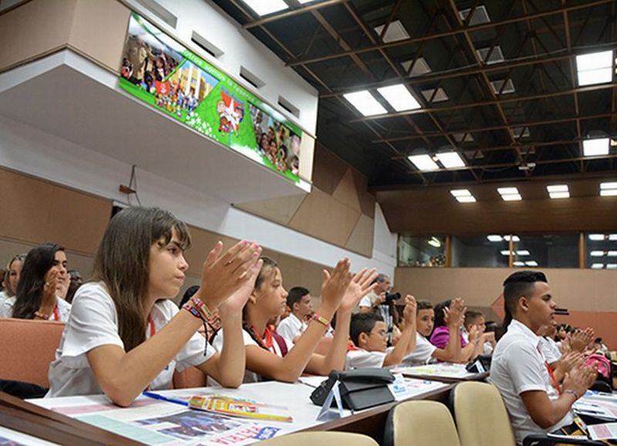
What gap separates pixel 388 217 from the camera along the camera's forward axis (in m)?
12.6

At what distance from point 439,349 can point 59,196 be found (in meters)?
4.39

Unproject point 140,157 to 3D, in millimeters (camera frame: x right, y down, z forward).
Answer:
(-2056, -799, 6258)

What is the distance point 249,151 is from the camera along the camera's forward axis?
6418mm

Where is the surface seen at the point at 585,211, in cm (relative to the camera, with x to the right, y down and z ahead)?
(589, -24, 1084)

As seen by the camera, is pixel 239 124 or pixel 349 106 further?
pixel 349 106

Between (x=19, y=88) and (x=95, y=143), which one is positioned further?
(x=95, y=143)

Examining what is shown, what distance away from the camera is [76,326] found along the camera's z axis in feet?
4.76

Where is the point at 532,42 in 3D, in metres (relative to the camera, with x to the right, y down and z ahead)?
(3.07, -2.48, 6.99)

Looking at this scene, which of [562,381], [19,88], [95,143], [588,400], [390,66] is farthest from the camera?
[390,66]

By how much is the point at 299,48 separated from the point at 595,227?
774 centimetres

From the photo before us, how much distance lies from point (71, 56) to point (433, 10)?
14.4 ft

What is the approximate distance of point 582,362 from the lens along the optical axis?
2734 mm

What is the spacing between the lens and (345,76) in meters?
8.42

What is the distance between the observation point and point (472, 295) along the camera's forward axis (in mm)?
11672

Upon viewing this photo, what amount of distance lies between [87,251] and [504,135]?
25.7 feet

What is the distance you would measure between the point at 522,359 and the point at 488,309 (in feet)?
31.3

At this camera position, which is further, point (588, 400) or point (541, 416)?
point (588, 400)

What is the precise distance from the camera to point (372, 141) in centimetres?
995

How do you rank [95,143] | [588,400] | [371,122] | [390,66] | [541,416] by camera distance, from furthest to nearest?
[371,122] > [390,66] > [95,143] > [588,400] > [541,416]

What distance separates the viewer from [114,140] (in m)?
5.75

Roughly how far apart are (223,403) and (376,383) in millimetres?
594

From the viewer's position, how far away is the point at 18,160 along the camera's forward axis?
533 cm
